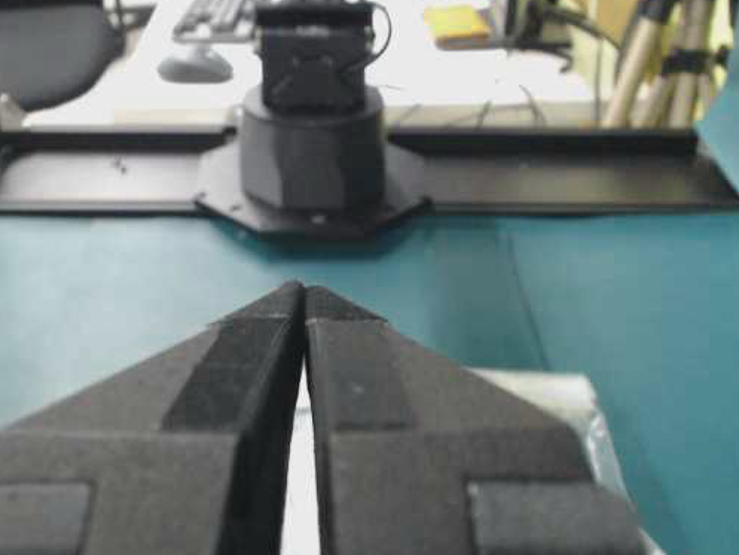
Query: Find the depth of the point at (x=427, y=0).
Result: 157.5 cm.
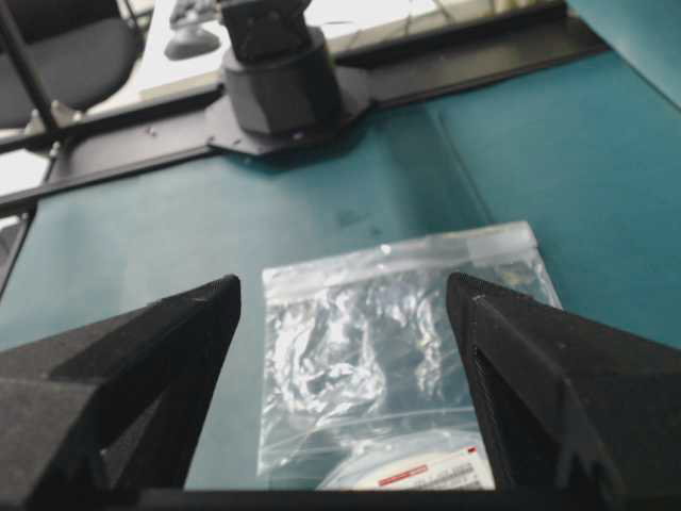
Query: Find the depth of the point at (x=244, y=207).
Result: 70.1 cm.
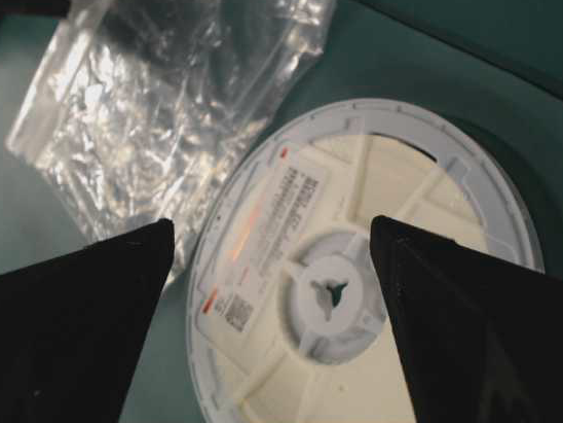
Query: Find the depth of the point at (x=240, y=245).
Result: 34.1 cm.
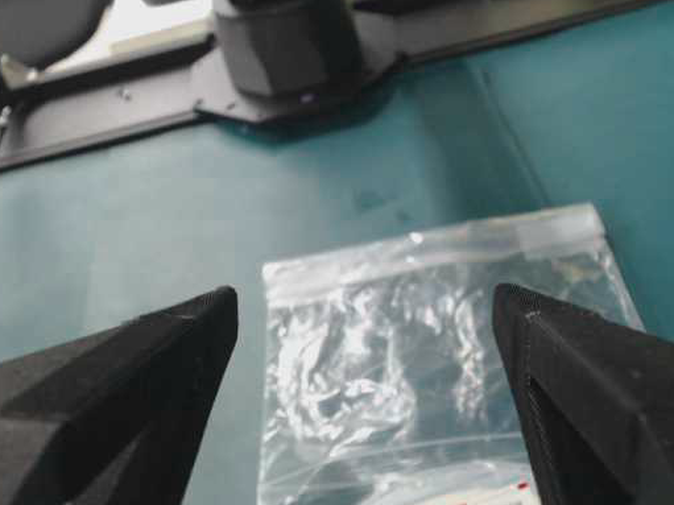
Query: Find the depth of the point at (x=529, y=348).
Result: 13.0 cm.
